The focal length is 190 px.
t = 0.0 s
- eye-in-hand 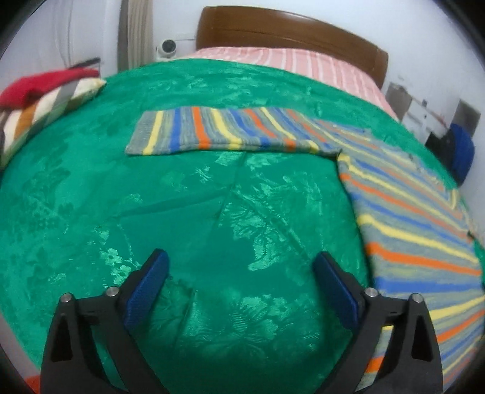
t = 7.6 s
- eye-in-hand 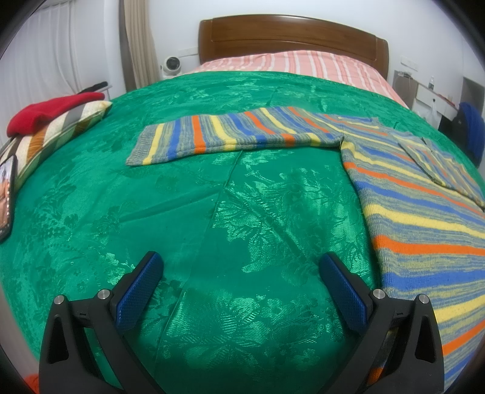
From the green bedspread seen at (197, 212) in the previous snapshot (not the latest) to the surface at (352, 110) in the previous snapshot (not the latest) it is 57.1cm.
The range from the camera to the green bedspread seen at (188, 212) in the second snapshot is 12.2cm.
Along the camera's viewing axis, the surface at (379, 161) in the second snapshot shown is 16.3cm out.
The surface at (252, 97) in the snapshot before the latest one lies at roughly 31.6cm from the camera.
